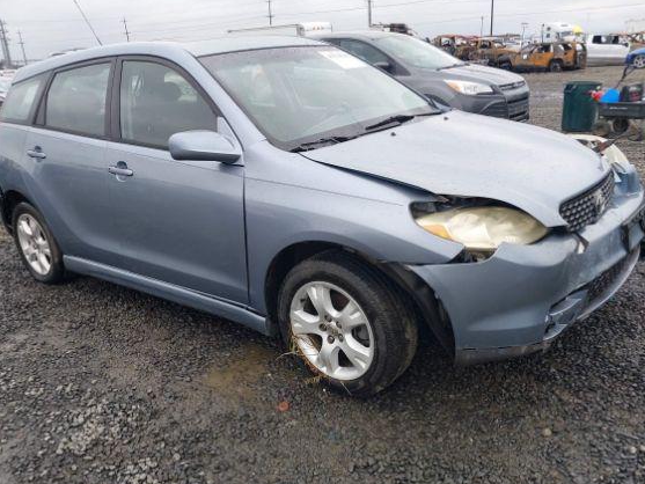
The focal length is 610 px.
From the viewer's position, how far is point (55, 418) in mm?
3007

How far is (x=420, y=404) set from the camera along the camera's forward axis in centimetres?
294

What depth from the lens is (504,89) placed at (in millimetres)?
8546

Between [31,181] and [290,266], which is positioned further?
[31,181]

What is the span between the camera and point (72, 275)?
4707 millimetres

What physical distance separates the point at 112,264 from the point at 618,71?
27408 mm

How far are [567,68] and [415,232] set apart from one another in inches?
1130

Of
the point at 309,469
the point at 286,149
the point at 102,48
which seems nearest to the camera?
the point at 309,469

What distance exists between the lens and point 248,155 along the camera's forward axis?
119 inches

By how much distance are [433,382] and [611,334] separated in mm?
1120

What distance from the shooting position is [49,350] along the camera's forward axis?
3.71 meters

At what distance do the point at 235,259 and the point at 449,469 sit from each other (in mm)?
1454

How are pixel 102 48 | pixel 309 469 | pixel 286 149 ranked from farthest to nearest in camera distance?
pixel 102 48, pixel 286 149, pixel 309 469

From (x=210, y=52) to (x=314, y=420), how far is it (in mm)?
2143

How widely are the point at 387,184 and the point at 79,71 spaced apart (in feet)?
8.31

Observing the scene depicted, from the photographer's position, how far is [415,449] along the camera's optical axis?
104 inches

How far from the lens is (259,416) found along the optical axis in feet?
9.60

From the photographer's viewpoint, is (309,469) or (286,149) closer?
(309,469)

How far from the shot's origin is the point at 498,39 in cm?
3821

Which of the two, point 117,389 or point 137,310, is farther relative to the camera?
point 137,310

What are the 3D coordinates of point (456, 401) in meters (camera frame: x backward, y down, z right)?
(-2.95, 0.78, 0.65)

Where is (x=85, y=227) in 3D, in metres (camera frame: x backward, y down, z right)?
(-3.99, -0.10, -1.57)

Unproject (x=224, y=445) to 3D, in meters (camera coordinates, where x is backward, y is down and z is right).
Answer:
(-2.74, 0.93, -0.45)
